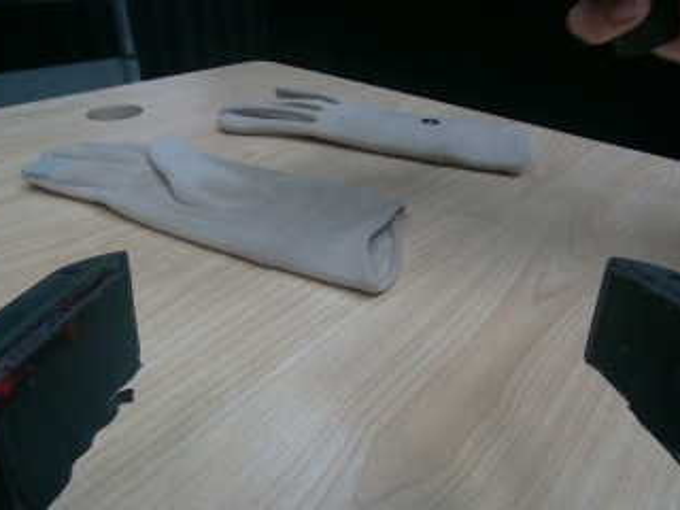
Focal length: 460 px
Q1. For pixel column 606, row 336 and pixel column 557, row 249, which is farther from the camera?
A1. Pixel column 557, row 249 is the more distant one.

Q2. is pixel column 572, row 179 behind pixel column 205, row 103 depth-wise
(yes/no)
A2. no

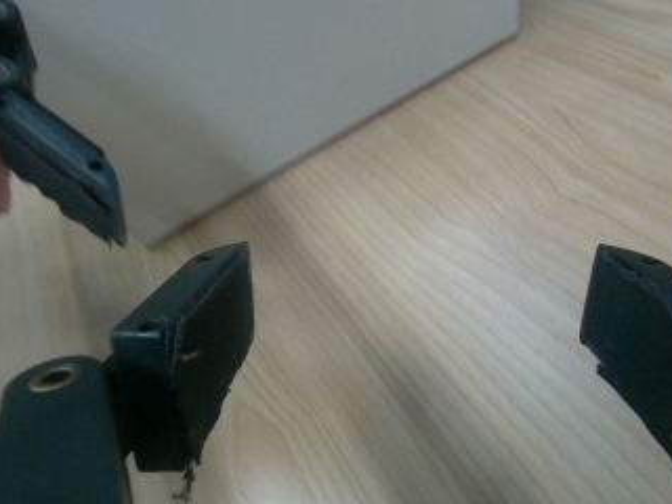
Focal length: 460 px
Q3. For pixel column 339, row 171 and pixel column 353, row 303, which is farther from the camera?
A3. Pixel column 339, row 171 is the more distant one.

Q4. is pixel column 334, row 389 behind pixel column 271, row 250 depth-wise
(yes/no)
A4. no

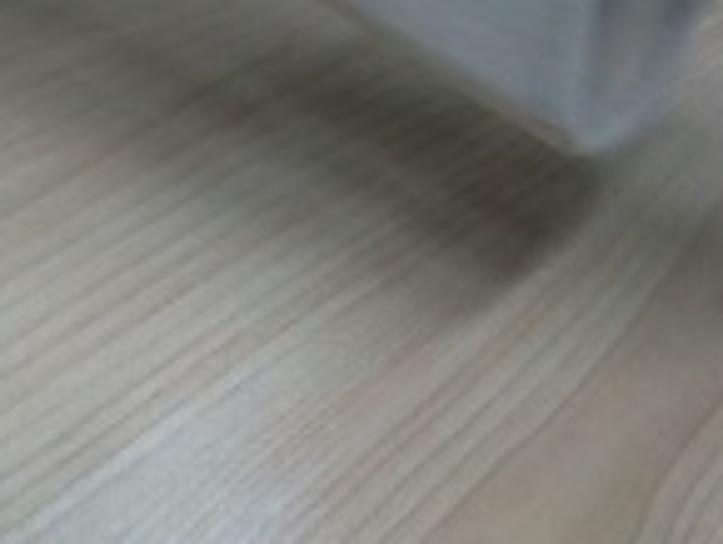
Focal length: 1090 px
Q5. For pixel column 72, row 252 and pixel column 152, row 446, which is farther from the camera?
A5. Pixel column 72, row 252 is the more distant one.

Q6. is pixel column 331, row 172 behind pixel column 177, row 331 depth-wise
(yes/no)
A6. yes

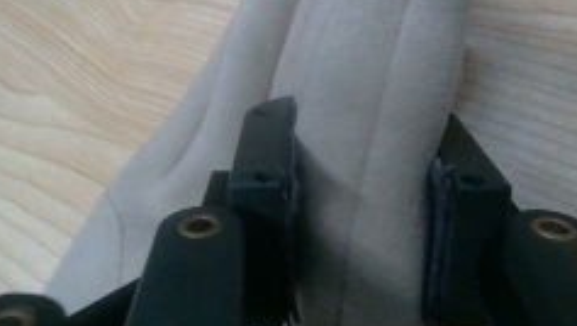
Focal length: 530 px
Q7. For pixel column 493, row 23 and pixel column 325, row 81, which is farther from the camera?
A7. Pixel column 493, row 23 is the more distant one.

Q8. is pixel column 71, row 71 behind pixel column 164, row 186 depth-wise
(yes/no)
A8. yes

